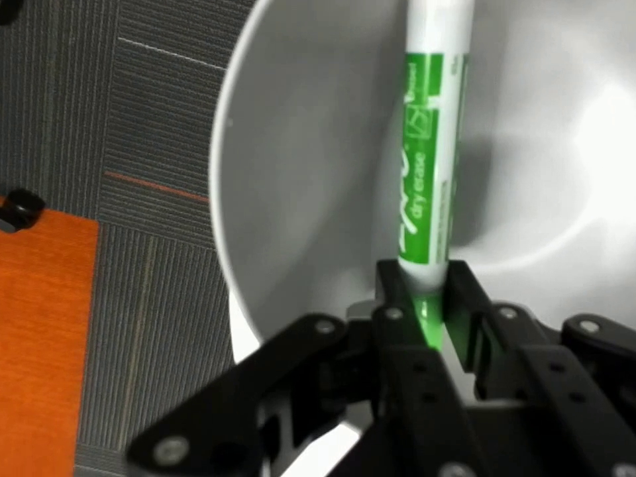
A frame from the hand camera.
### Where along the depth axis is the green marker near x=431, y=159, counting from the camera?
13.8 centimetres

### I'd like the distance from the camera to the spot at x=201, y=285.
102.4 centimetres

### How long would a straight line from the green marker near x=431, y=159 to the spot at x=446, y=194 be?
1.2 centimetres

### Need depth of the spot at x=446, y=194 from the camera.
14.4 centimetres

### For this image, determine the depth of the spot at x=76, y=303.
106.1 centimetres

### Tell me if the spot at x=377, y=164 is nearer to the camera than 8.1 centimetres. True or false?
false

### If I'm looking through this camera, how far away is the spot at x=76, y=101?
89.6 centimetres

